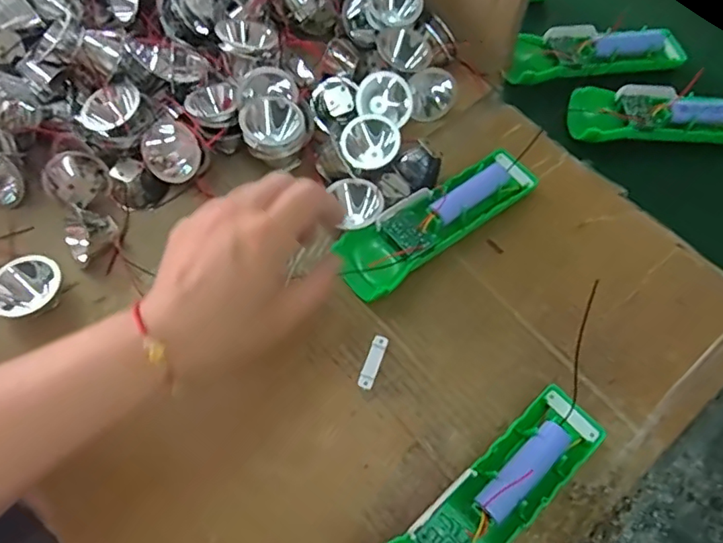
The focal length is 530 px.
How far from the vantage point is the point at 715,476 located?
0.318 metres

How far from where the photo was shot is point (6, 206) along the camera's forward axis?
0.388 meters

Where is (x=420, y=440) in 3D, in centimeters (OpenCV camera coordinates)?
(3.7, 10.4, 32.9)

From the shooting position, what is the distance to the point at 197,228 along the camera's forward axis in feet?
0.895

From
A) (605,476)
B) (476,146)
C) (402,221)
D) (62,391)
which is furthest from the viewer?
(476,146)

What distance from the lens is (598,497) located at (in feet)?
1.023

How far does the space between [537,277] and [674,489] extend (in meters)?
0.152

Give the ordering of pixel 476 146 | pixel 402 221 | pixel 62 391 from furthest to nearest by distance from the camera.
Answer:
pixel 476 146 > pixel 402 221 > pixel 62 391

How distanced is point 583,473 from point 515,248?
0.509 ft

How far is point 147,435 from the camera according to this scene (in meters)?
0.311

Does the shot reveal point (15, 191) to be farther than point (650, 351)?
Yes

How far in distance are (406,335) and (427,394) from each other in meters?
0.041

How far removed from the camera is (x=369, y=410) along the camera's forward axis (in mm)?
338

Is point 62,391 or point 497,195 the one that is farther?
point 497,195

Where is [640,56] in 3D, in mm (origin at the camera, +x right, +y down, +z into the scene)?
(234, -181, 447)

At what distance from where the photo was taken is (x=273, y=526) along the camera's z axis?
0.309 m

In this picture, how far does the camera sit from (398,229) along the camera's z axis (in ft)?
1.200

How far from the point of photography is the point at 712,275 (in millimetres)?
362

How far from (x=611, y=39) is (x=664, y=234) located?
176 millimetres

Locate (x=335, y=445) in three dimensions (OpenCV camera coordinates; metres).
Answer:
(-0.016, 0.108, 0.330)

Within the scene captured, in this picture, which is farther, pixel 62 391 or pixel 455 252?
pixel 455 252

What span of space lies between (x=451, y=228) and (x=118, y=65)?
0.263 m

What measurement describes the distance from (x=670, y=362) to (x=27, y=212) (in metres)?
0.458
